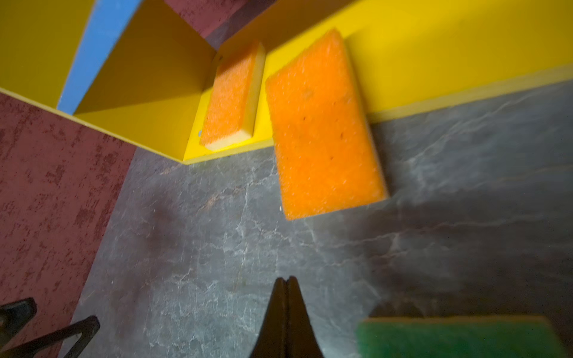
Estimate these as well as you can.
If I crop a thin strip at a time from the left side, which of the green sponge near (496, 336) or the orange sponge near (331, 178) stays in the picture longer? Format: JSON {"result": "the green sponge"}
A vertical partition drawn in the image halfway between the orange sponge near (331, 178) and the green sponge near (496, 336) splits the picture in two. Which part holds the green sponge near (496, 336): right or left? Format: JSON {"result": "right"}
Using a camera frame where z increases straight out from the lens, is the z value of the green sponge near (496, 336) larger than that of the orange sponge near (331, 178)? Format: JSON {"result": "no"}
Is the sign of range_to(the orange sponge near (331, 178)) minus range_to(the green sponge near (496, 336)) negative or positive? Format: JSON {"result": "positive"}
